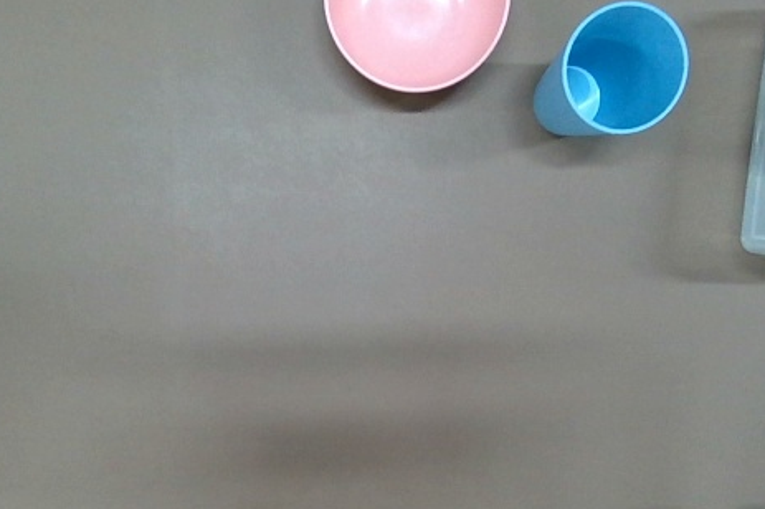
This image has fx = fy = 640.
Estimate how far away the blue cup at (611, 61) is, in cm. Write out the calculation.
Actual size: about 9.3 cm
Opposite edges: (611, 5), (611, 134)
Size in the image = 134 - 5 = 129 px
Distance = focal length * actual size / size in the image = 640 * 9.3 / 129 = 46.1 cm
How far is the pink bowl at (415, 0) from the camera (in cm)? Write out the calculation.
Actual size: about 13.4 cm
Opposite edges: (326, 13), (508, 13)
Size in the image = 508 - 326 = 182 px
Distance = focal length * actual size / size in the image = 640 * 13.4 / 182 = 47.1 cm
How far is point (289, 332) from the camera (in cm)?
55.1
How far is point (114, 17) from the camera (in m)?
0.512
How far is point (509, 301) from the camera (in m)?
0.547
